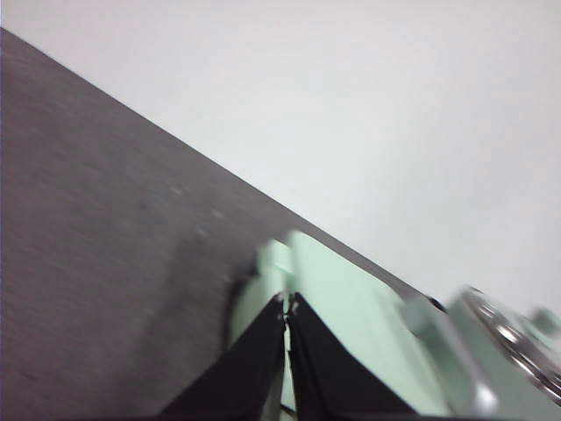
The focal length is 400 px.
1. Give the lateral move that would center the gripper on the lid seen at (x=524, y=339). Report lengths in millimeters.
Right 245 millimeters.
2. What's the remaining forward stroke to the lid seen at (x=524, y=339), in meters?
0.237 meters.
